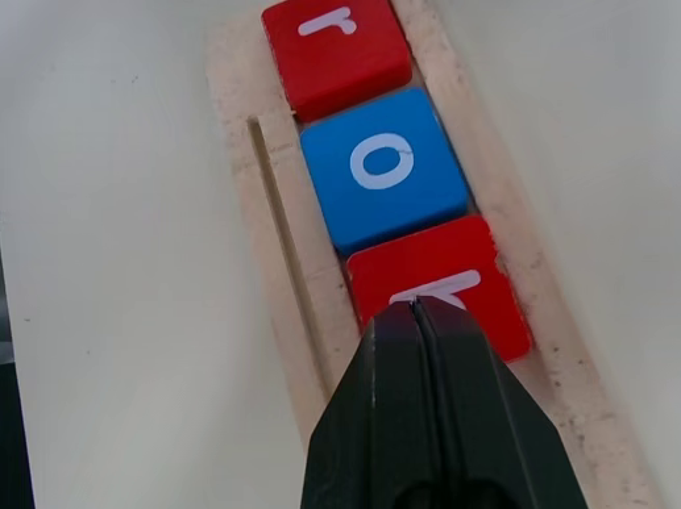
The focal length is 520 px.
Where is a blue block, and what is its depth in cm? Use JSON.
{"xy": [382, 162], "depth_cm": 12.0}
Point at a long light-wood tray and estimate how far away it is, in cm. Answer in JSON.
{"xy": [314, 320], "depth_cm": 11.7}
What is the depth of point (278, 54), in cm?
13.1
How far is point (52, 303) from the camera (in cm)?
14.5
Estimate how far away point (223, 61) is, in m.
0.141
